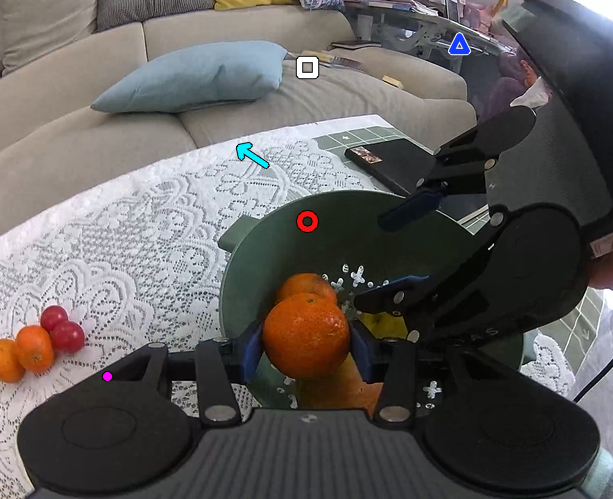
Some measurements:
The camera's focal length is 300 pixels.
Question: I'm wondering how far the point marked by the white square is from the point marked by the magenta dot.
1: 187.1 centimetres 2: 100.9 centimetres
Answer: 2

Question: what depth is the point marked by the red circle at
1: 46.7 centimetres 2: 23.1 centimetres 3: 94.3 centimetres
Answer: 2

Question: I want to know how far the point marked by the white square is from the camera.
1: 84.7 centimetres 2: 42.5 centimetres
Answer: 1

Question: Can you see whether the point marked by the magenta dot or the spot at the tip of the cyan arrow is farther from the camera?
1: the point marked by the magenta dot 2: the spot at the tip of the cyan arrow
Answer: 2

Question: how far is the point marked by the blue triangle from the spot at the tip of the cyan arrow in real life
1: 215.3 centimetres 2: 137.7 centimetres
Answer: 2

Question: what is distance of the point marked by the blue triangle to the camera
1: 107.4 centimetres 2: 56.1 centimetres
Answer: 1

